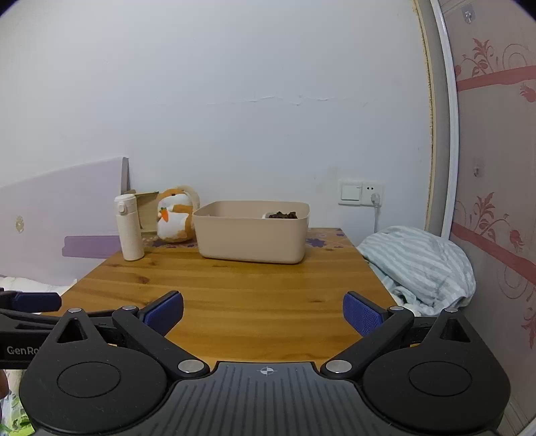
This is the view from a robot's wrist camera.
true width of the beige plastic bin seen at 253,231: 28cm
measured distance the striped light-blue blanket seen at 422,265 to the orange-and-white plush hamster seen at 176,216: 70cm
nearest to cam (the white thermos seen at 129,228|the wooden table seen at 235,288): the wooden table
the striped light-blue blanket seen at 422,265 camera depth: 54cm
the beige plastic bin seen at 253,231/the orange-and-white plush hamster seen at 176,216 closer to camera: the beige plastic bin
